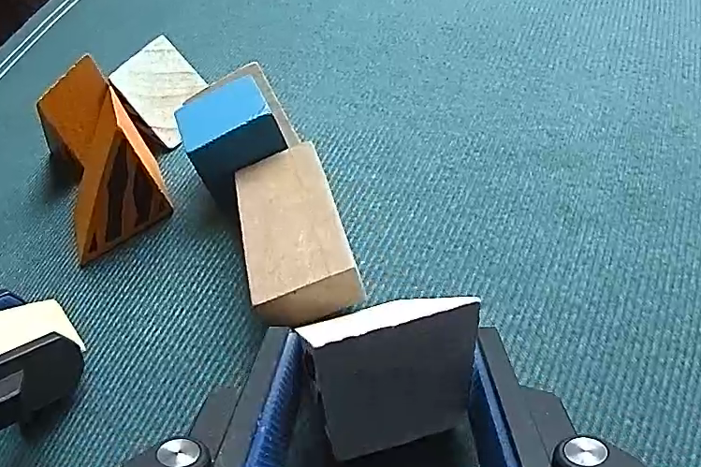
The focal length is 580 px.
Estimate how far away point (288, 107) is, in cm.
22.1
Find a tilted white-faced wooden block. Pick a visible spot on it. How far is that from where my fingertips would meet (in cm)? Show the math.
Where the fingertips would meet: pixel (391, 355), depth ≈ 12.9 cm
Tilted white-faced wooden block: pixel (393, 372), depth ≈ 10.5 cm
Ahead = object depth − fingertip depth = 10.5 − 12.9 = -2.4 cm
Right of the fingertips ≈ 0.0 cm
Down from the fingertips ≈ -0.3 cm
Distance = √(ahead² + right² + down²) = √((-2.4)² + 0.0² + (-0.3)²) = 2.4 cm
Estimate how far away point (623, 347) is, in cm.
13.1
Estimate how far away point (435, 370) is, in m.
0.108
